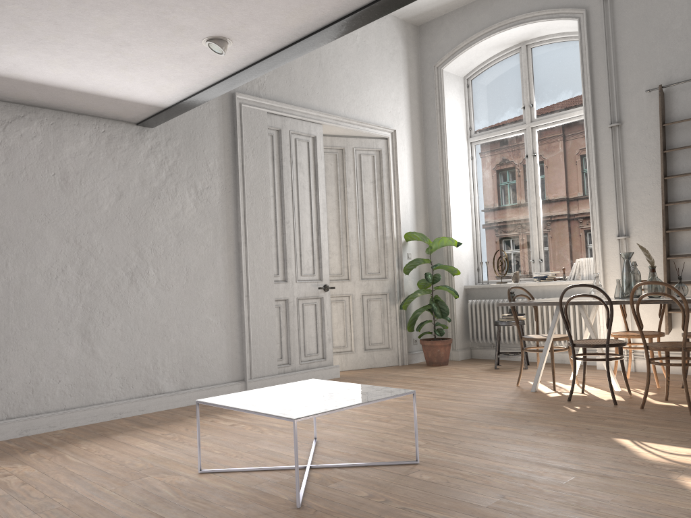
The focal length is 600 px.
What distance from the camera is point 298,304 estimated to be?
20.7ft

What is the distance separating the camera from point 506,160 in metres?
7.63

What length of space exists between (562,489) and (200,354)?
3551mm

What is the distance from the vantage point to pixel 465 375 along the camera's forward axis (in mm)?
6291

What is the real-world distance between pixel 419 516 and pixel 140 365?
3253 mm

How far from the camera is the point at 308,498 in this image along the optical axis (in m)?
2.77

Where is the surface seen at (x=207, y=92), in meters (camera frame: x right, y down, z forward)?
(-1.01, -1.26, 4.37)

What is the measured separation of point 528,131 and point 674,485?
212 inches

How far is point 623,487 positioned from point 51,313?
4.01 metres

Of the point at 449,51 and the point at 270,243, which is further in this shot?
the point at 449,51

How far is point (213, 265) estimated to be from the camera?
220 inches

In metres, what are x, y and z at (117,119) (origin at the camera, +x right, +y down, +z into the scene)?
(-1.90, -1.20, 4.99)

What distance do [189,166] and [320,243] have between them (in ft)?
5.64

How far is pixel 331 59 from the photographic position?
683 centimetres

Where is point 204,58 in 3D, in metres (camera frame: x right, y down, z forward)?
(-0.89, -1.30, 3.79)

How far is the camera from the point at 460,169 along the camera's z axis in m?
7.85

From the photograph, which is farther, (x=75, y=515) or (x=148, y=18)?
(x=148, y=18)

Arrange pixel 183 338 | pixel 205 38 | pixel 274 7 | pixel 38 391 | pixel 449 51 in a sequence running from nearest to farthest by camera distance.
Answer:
pixel 274 7
pixel 205 38
pixel 38 391
pixel 183 338
pixel 449 51

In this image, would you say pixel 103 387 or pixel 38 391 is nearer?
pixel 38 391

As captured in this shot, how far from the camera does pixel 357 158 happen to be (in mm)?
7299

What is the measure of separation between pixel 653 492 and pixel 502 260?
519cm

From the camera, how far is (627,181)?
19.9 ft

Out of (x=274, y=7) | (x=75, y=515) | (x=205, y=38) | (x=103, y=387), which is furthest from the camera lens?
(x=103, y=387)
